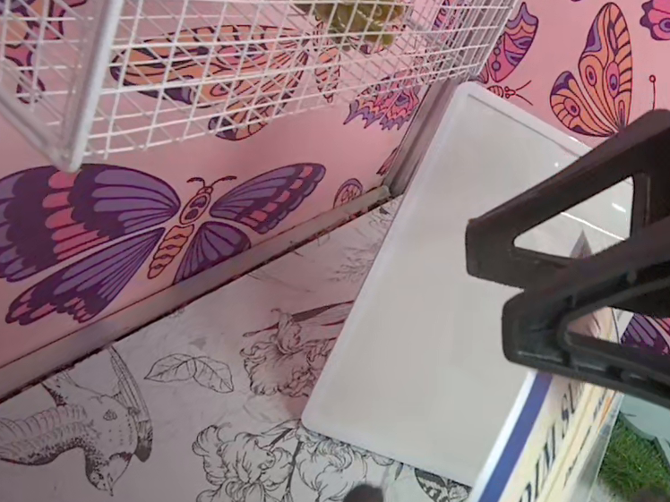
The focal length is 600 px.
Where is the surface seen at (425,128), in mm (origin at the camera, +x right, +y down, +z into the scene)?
(130, -165, 860)

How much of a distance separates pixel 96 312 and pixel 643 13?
0.649m

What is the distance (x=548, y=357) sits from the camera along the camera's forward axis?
5.80 inches

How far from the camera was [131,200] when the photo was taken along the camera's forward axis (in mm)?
530

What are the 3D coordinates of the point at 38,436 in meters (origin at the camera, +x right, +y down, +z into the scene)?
(-0.185, 0.112, 0.494)

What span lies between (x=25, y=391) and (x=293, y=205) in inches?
12.18

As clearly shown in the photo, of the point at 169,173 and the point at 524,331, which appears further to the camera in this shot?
the point at 169,173

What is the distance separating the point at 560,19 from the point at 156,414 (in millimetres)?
605

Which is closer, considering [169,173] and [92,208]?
[92,208]

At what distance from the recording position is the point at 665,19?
0.644 meters

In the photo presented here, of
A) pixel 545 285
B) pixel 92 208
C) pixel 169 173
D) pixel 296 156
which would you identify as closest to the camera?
pixel 545 285

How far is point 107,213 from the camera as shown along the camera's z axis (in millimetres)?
521

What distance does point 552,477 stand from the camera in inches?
6.23

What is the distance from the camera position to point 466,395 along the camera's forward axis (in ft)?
1.772

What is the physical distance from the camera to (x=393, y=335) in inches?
20.64

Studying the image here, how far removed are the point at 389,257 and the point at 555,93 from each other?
0.407m

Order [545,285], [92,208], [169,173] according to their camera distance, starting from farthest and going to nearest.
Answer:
[169,173], [92,208], [545,285]

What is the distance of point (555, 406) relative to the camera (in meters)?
0.152

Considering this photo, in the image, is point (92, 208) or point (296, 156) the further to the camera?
point (296, 156)

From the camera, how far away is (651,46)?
2.175 feet

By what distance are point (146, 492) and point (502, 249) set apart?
385 millimetres

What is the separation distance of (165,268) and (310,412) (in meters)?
0.187

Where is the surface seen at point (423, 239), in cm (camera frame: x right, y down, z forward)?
(7.3, -0.9, 49.3)
